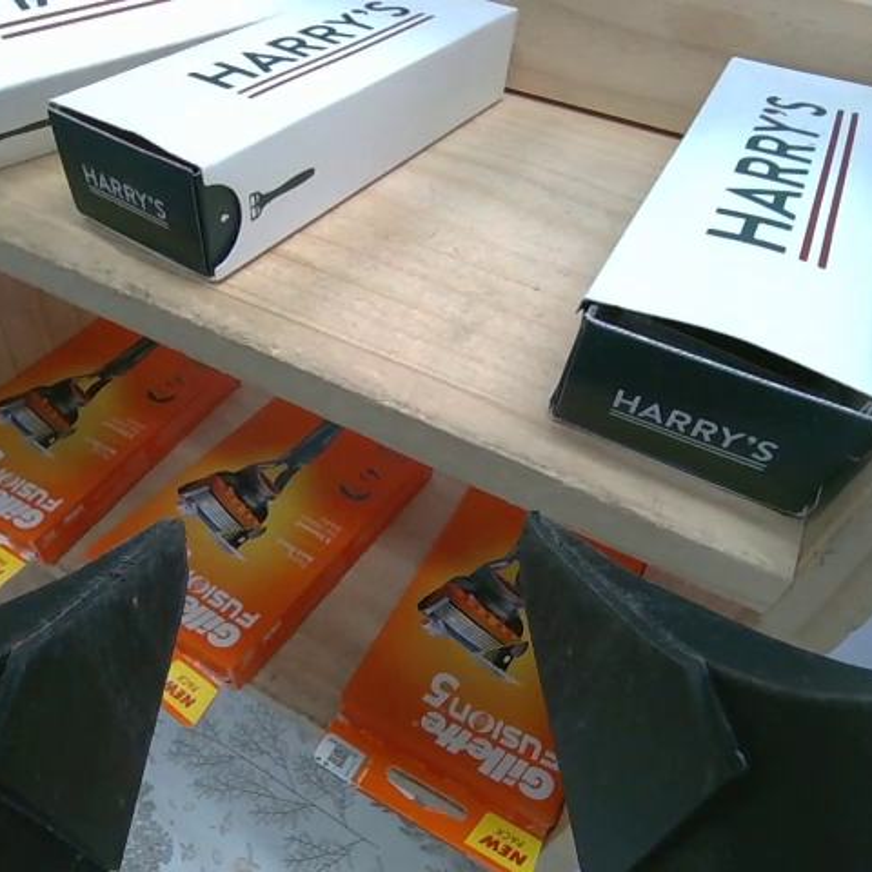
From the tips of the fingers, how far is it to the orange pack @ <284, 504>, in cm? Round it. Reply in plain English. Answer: From the end effector fingertips to the orange pack @ <284, 504> it is 24 cm.
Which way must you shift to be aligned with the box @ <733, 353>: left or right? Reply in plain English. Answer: In this image, the box @ <733, 353> sits on the gripper's right.
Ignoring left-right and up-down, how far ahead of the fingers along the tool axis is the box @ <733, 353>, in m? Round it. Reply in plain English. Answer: Moving straight along its axis, the tool tip reaches the level of the box @ <733, 353> after 0.02 m.
